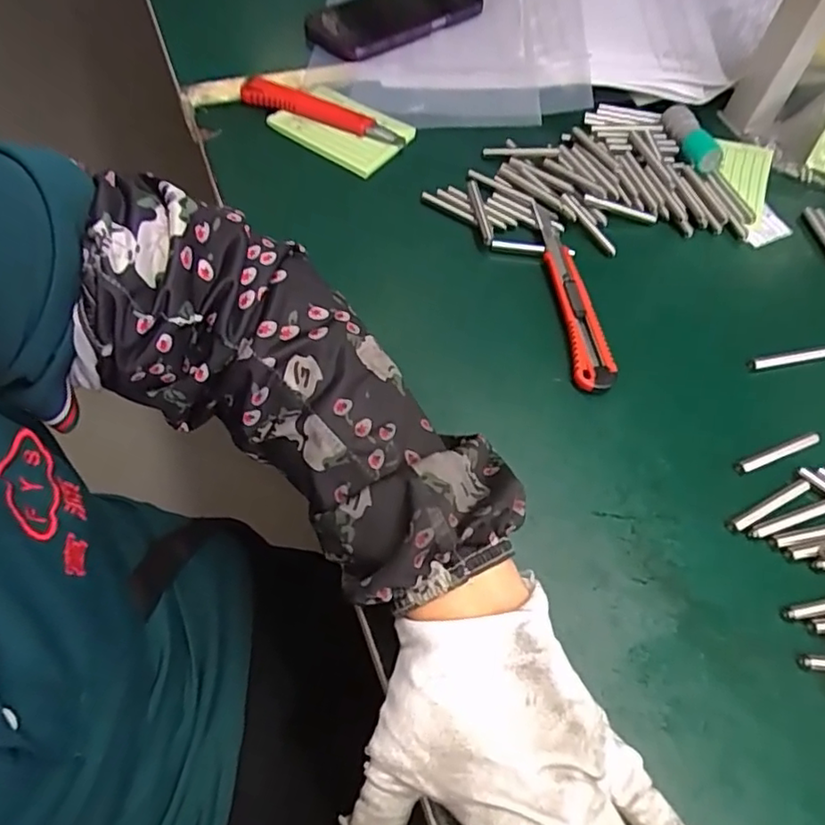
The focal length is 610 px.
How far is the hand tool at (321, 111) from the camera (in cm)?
47.9
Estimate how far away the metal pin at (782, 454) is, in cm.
35.8
